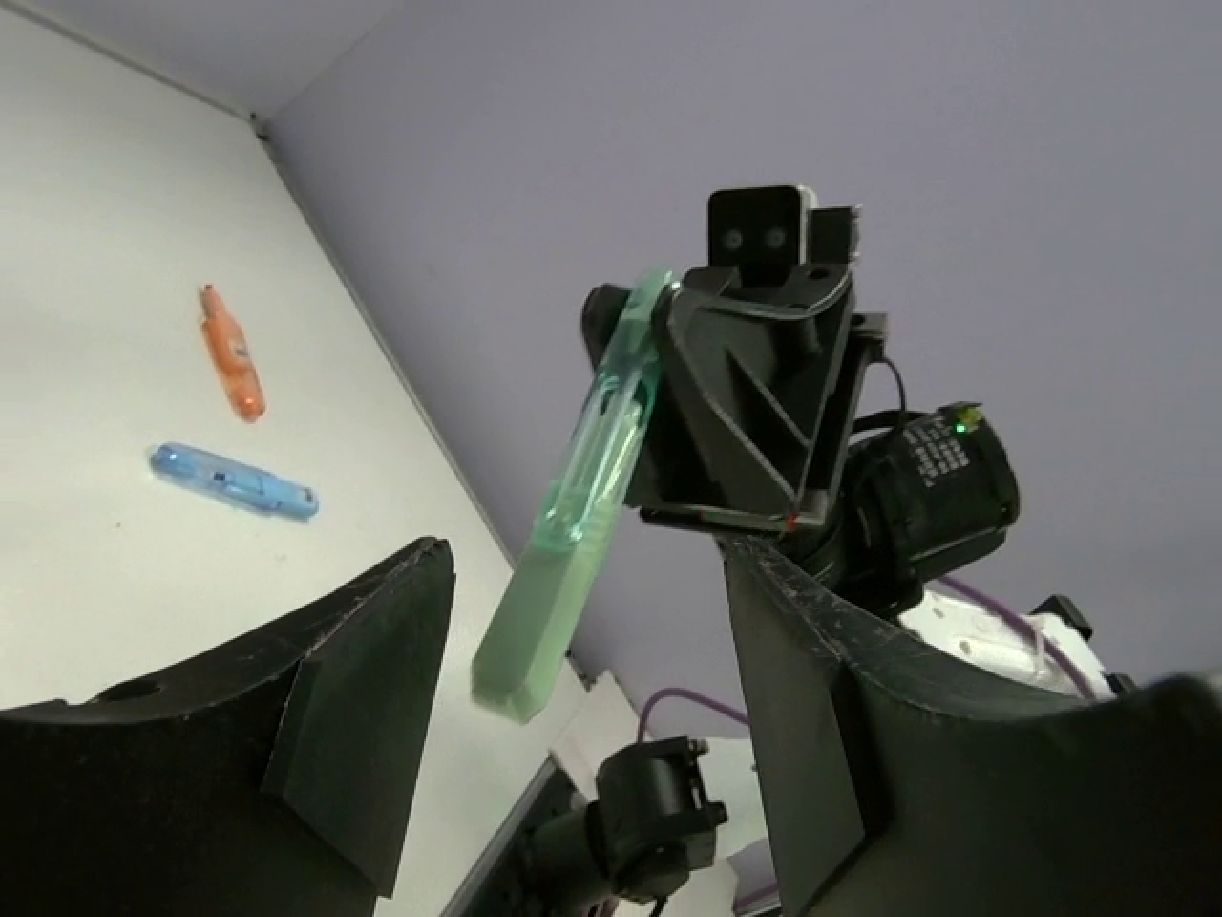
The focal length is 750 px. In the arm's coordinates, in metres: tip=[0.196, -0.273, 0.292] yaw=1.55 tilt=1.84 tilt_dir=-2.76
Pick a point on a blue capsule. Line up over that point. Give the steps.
Blue capsule: at (235, 480)
Where the gripper would land: (587, 550)
Gap right in the image: about -0.040 m
Gap up in the image: about 0.299 m
Image right, in the arm's axes = (cos(yaw), sin(yaw)) = (cos(1.55), sin(1.55)) = (0.021, 1.000)
Image up, in the arm's axes = (-sin(yaw), cos(yaw)) = (-1.000, 0.021)
Move = gap right * image right + gap up * image up = -0.040 * (0.021, 1.000) + 0.299 * (-1.000, 0.021) = (-0.300, -0.034) m
Target = tip + move = (0.196, -0.273) + (-0.300, -0.034) = (-0.104, -0.307) m
Distance to move = sqrt((-0.300)^2 + (-0.034)^2) = 0.302 m
Lined up before the move (within 0.02 m)? 0.302 >= 0.02, so no
